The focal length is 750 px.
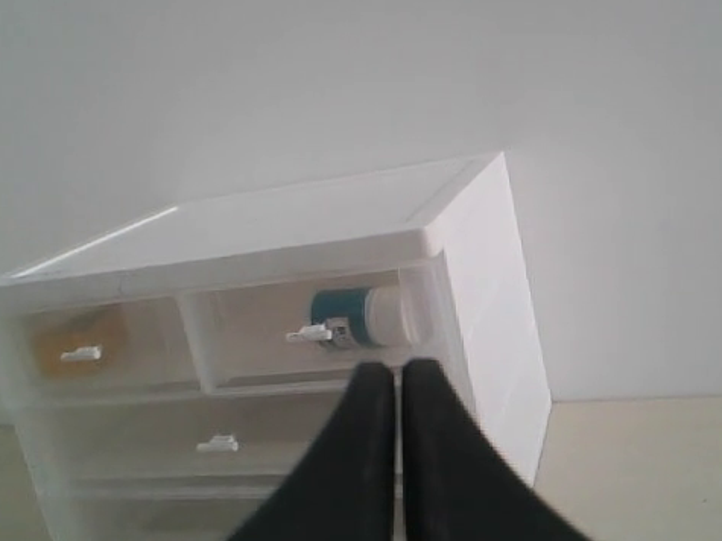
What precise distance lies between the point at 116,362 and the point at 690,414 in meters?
0.460

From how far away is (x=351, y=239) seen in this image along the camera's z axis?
0.441 meters

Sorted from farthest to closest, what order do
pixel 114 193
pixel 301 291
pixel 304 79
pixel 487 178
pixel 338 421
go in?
pixel 114 193
pixel 304 79
pixel 487 178
pixel 301 291
pixel 338 421

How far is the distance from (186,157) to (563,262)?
0.373 m

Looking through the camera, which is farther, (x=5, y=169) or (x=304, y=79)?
(x=5, y=169)

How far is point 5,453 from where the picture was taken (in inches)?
34.97

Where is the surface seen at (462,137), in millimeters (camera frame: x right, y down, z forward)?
(88, -115, 637)

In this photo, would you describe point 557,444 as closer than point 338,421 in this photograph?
No

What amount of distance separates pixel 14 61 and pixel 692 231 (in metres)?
0.663

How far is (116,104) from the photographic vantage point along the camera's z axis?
742 mm

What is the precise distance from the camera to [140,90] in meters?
0.727

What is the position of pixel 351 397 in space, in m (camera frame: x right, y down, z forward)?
(-0.001, 0.017, 0.104)

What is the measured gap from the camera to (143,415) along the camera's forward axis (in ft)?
1.807

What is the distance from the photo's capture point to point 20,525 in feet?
2.348

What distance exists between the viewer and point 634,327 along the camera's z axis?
648mm

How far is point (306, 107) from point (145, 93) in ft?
0.549

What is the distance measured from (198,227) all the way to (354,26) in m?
0.216

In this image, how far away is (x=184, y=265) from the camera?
1.598 ft

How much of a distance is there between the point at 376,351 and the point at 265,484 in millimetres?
135

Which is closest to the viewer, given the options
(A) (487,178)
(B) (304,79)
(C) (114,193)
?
(A) (487,178)

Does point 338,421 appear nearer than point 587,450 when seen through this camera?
Yes

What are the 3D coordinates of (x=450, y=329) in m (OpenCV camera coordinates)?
(0.055, 0.036, 0.458)

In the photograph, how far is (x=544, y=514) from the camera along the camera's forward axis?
0.077m
